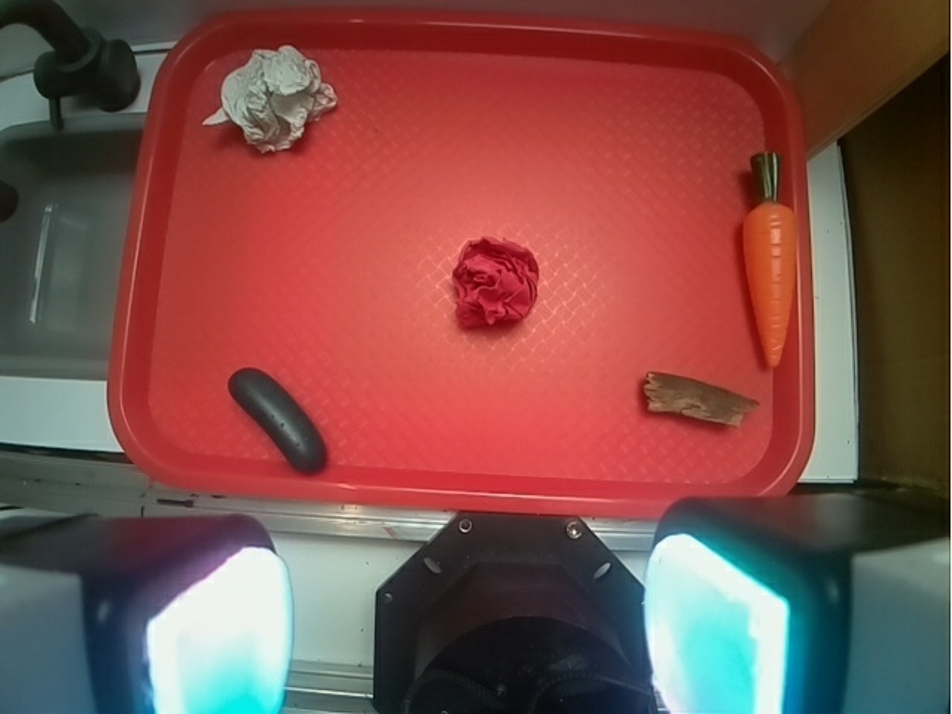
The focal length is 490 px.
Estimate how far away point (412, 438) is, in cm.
29.2
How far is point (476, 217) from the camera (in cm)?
30.1
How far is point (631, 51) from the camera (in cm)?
30.5
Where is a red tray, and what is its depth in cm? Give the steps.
Position in the image: (446, 69)
Endpoints: (126, 242), (809, 284)
Apparent size = sqrt((809 - 126)^2 + (284 - 242)^2) = 684 px
Physical size: about 41.5 cm
Distance = focal length * physical size / apparent size = 490 * 41.5 / 684 = 29.7 cm
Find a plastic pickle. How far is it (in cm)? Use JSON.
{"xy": [275, 420], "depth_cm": 27.6}
